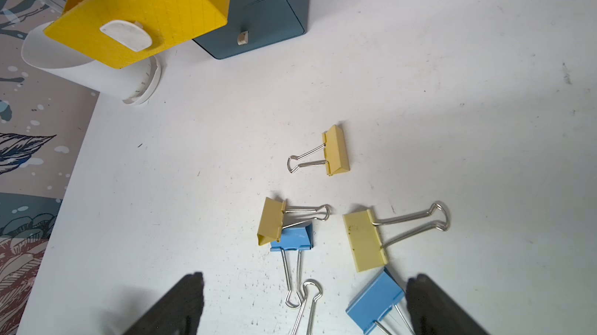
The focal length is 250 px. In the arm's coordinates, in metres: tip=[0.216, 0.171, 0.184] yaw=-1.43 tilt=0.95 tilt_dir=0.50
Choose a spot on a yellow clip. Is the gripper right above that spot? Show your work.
Yellow clip: at (335, 161)
Where the gripper would land: (381, 270)
Offset right in the picture ≈ -0.041 m
Offset up in the picture ≈ 0.106 m
Picture right, in the arm's axes = (cos(yaw), sin(yaw)) = (cos(-1.43), sin(-1.43)) = (0.140, -0.990)
Picture up, in the arm's axes = (-sin(yaw), cos(yaw)) = (0.990, 0.140)
Move = offset right × picture right + offset up × picture up = -0.041 × (0.140, -0.990) + 0.106 × (0.990, 0.140) = (0.099, 0.055) m
Target = tip + move = (0.216, 0.171) + (0.099, 0.055) = (0.315, 0.226) m
Length of the move = √(0.099² + 0.055²) = 0.113 m
Lined up (within 0.02 m)? 0.113 ≥ 0.02, so no
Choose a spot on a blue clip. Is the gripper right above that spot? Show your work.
Blue clip: at (381, 295)
Where the gripper would land: (381, 270)
Offset right in the picture ≈ -0.002 m
Offset up in the picture ≈ -0.019 m
Picture right, in the arm's axes = (cos(yaw), sin(yaw)) = (cos(-1.43), sin(-1.43)) = (0.140, -0.990)
Picture up, in the arm's axes = (-sin(yaw), cos(yaw)) = (0.990, 0.140)
Move = offset right × picture right + offset up × picture up = -0.002 × (0.140, -0.990) + (-0.019) × (0.990, 0.140) = (-0.019, -0.001) m
Target = tip + move = (0.216, 0.171) + (-0.019, -0.001) = (0.197, 0.170) m
Length of the move = √((-0.019)² + (-0.001)²) = 0.019 m
Lined up (within 0.02 m)? 0.019 < 0.02, so yes
